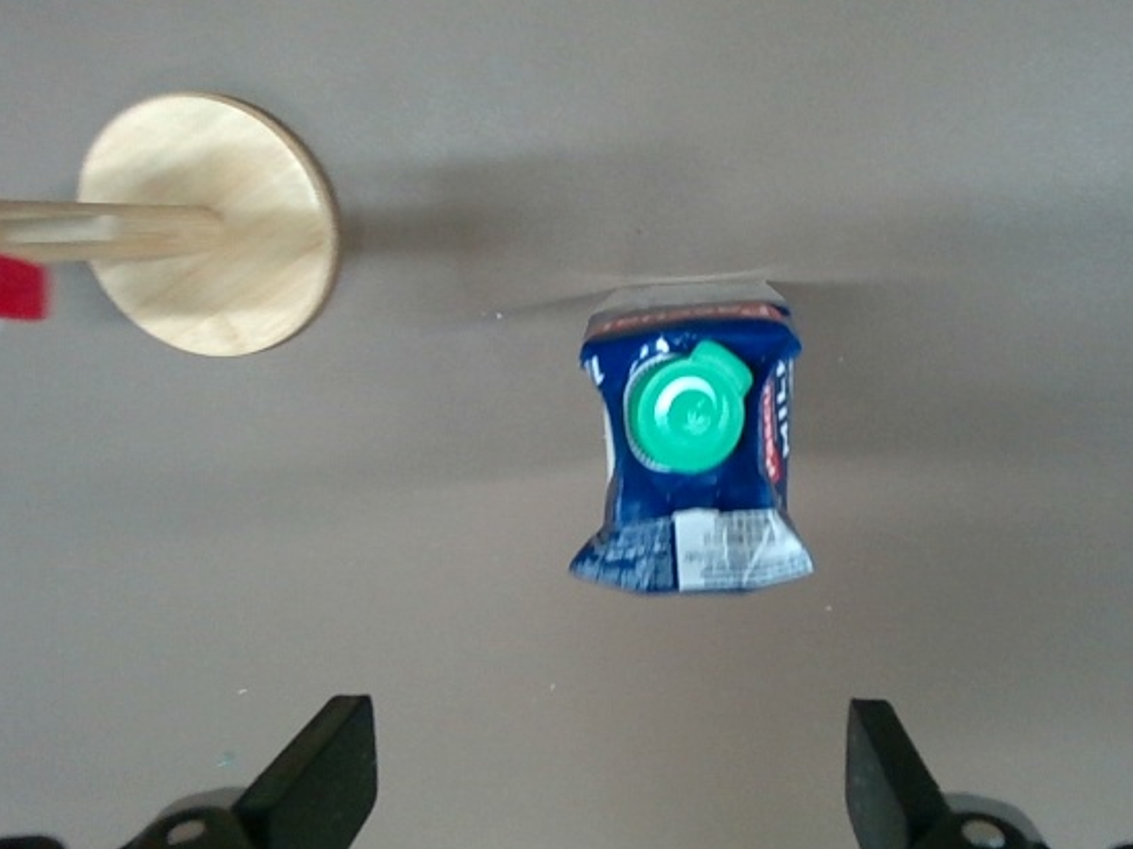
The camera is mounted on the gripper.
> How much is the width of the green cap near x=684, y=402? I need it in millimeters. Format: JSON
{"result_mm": 31}
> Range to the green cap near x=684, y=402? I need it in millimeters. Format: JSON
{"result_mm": 213}
